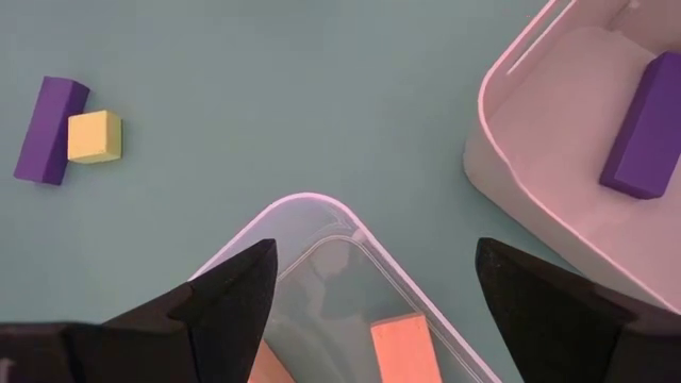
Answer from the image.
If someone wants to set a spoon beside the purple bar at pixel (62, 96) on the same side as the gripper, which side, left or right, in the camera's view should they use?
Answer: Right
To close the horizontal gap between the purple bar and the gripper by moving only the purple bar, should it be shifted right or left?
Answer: Right
